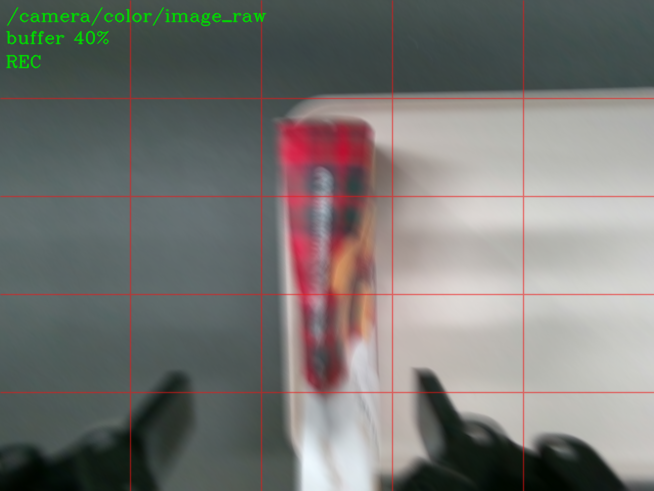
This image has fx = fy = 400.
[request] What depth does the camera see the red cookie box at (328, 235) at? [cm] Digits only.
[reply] 16.9
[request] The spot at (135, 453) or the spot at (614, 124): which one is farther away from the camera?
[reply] spot at (614, 124)
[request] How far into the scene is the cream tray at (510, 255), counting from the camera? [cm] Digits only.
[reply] 27.3
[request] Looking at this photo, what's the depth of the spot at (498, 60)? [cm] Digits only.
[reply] 25.7
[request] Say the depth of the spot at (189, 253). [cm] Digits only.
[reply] 28.6
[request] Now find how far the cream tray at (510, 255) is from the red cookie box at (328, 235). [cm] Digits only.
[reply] 16.3
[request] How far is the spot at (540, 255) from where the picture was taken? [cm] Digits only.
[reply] 27.2
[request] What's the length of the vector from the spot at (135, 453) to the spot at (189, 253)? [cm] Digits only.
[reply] 19.3
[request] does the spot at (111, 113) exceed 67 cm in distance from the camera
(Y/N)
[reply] N
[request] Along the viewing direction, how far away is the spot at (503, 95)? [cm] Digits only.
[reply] 25.6
